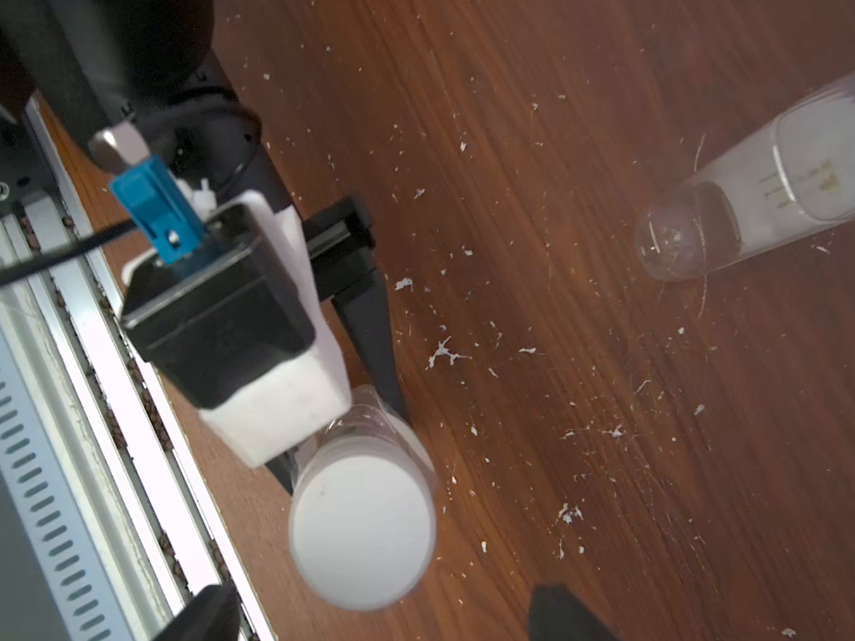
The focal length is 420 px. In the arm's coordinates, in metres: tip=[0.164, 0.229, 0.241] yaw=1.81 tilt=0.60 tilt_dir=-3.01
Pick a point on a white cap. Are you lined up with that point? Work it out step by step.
White cap: at (364, 503)
Going straight down, the gripper lands at: (364, 583)
Offset right in the picture ≈ 0.000 m
Offset up in the picture ≈ 0.020 m
Picture right, in the arm's axes = (cos(yaw), sin(yaw)) = (cos(1.81), sin(1.81)) = (-0.237, 0.972)
Picture up, in the arm's axes = (-sin(yaw), cos(yaw)) = (-0.972, -0.237)
Move = offset right × picture right + offset up × picture up = 0.000 × (-0.237, 0.972) + 0.020 × (-0.972, -0.237) = (-0.019, -0.005) m
Goal = tip + move = (0.164, 0.229) + (-0.019, -0.005) = (0.145, 0.224) m
Distance to move = √((-0.019)² + (-0.005)²) = 0.01965 m
Lined up (within 0.02 m)? 0.01965 < 0.02, so yes
